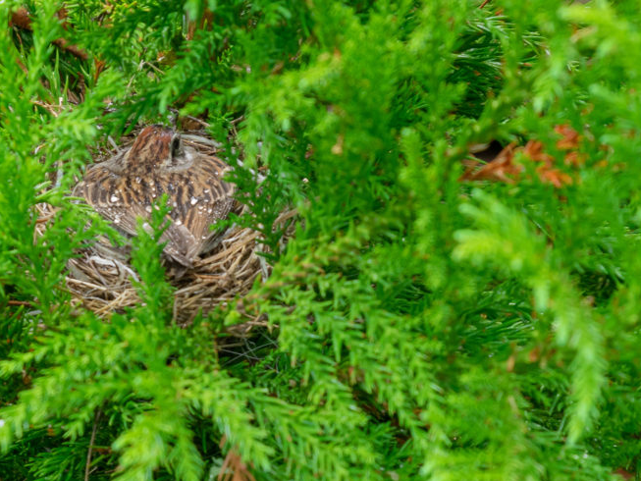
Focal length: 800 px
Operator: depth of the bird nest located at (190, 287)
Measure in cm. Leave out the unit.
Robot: 38
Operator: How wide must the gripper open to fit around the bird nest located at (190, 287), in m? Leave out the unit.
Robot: 0.10
